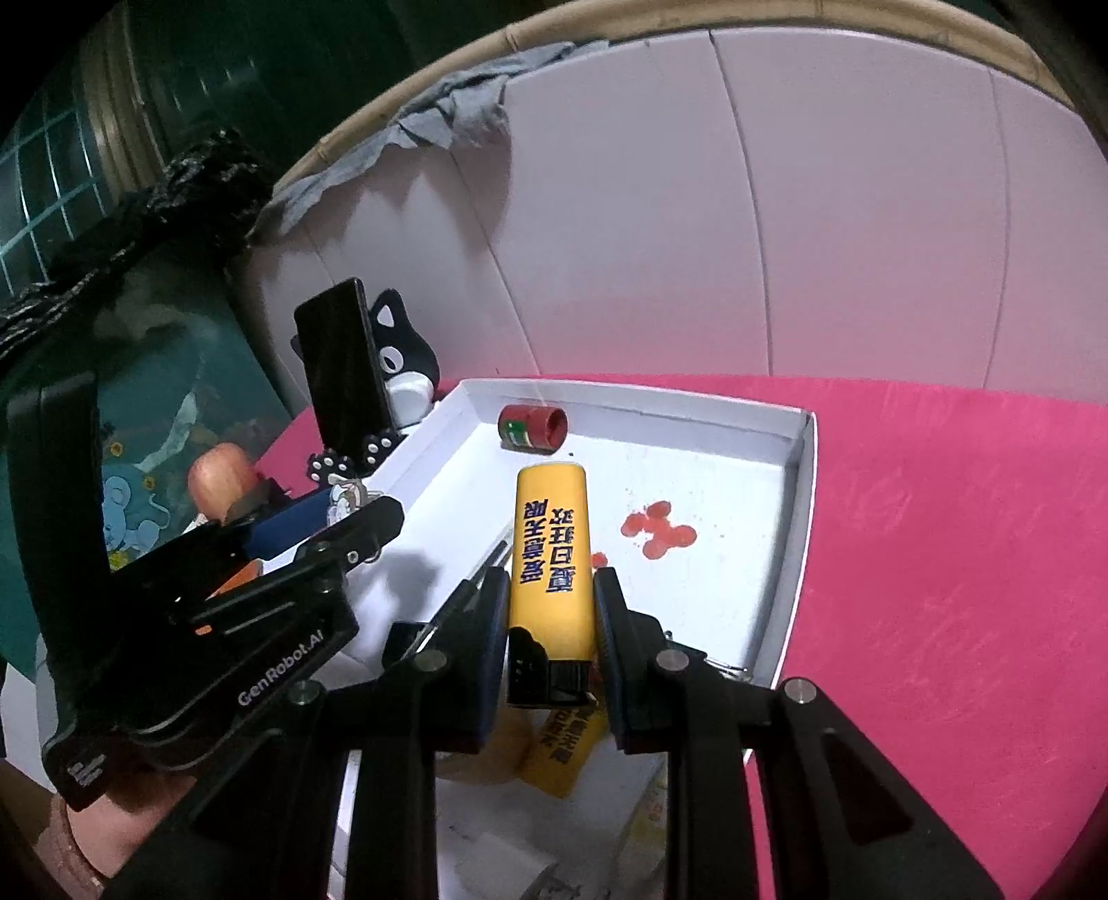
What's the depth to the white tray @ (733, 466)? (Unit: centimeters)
23.4
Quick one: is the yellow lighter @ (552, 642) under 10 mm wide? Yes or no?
No.
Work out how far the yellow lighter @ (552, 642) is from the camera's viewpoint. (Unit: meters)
0.099
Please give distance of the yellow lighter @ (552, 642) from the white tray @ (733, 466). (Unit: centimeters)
17.7
